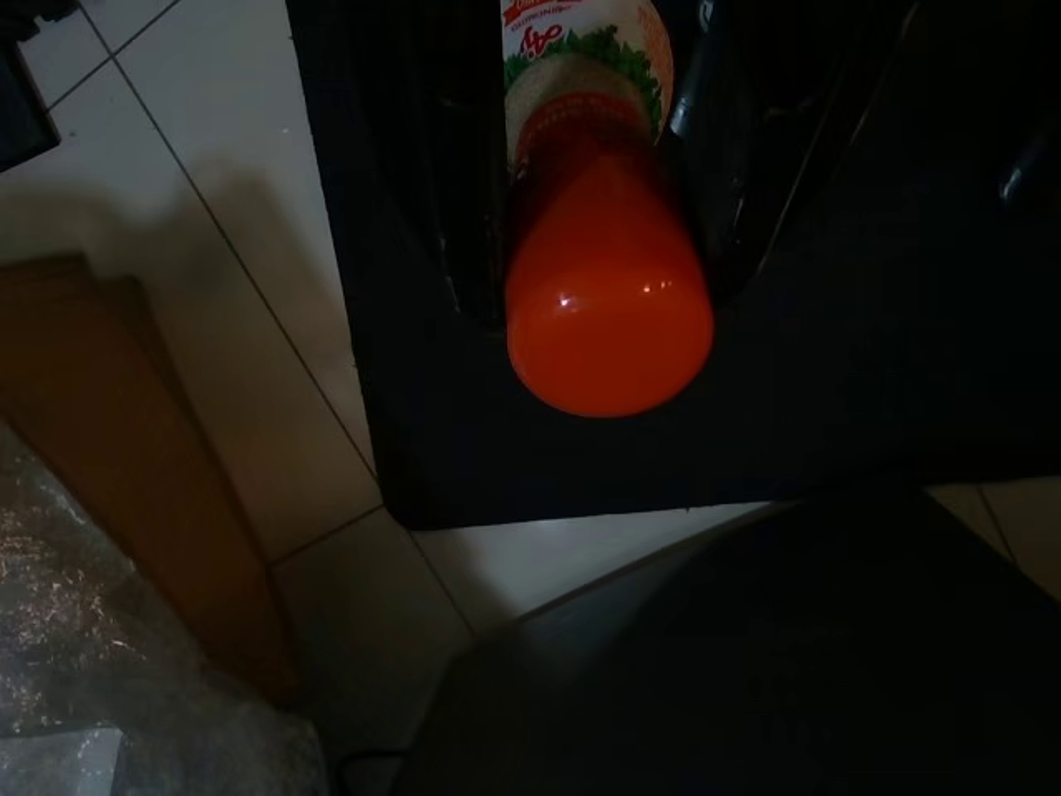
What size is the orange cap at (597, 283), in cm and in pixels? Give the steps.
Physical size ≈ 3.9 cm
Edge pixels: (562, 142), (630, 413)
Apparent size = √((630 - 562)² + (413 - 142)²) = 279 px
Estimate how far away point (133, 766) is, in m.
0.453
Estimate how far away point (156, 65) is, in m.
0.689
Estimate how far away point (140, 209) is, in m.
0.726
